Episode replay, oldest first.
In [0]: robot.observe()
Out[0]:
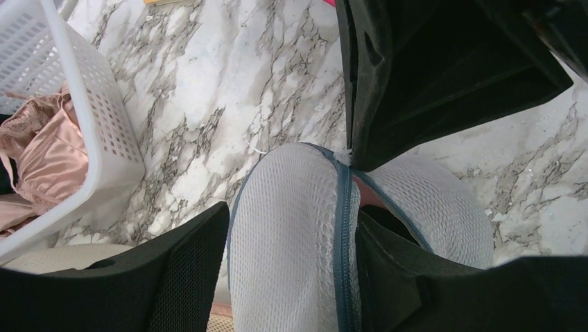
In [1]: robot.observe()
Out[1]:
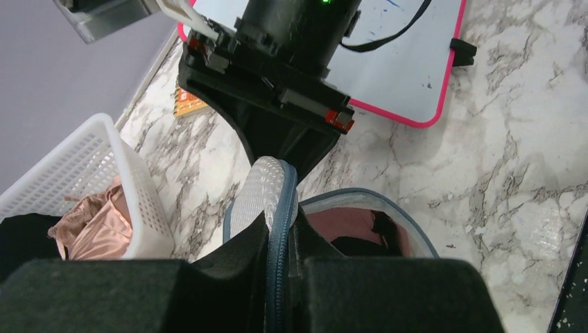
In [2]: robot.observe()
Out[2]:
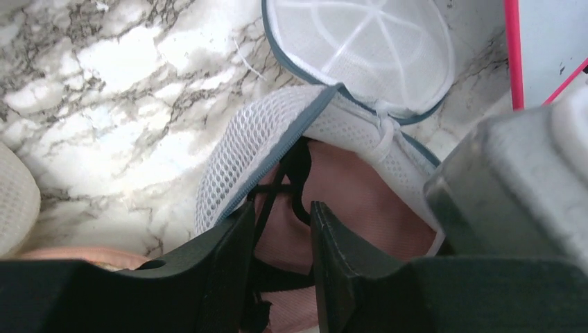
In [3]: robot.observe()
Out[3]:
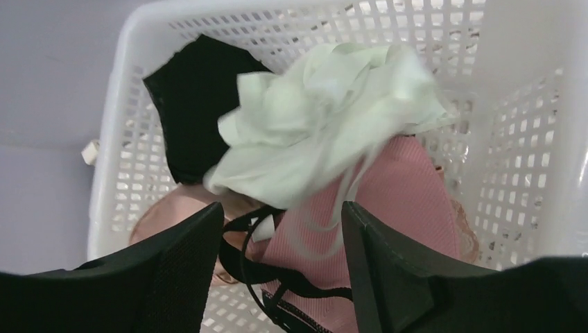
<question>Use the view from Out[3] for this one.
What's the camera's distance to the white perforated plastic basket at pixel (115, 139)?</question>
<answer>28.5 centimeters.</answer>
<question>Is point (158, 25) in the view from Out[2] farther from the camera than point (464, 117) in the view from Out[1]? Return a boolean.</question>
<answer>False</answer>
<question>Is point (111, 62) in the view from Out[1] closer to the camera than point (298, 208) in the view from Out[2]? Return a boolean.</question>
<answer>False</answer>
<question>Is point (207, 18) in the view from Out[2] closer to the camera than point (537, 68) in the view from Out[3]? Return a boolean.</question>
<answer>False</answer>
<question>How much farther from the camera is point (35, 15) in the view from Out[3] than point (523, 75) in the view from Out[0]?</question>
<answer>15.9 centimeters.</answer>
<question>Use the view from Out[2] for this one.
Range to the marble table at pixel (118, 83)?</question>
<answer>23.0 centimeters.</answer>
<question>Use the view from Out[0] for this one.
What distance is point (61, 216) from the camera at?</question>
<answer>28.6 centimeters.</answer>
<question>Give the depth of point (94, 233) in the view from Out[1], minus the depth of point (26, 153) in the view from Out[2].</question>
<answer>21.6 centimeters.</answer>
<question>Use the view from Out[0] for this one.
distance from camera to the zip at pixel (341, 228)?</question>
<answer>11.8 centimeters.</answer>
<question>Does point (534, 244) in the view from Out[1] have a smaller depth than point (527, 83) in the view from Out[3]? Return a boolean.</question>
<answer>False</answer>
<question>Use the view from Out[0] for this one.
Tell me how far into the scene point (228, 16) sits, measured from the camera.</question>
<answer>37.1 centimeters.</answer>
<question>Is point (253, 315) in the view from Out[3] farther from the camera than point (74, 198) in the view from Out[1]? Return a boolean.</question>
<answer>False</answer>
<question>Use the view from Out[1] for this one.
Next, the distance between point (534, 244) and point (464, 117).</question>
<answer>15.1 centimeters.</answer>
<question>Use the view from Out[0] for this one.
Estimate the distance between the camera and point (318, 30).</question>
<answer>33.3 centimeters.</answer>
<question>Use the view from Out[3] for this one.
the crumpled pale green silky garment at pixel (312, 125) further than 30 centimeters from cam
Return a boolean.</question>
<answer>False</answer>
